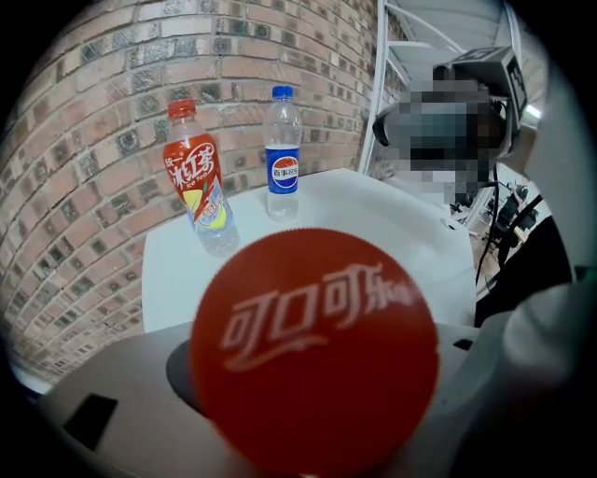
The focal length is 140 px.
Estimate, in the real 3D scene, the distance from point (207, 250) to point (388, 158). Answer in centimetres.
Approx. 137.4 centimetres.
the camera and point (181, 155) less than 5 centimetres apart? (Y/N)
N.
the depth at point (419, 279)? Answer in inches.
Approx. 7.8 inches.
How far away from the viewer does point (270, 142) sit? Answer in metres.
Approx. 0.190 metres.
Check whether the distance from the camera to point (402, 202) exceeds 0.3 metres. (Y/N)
Y.
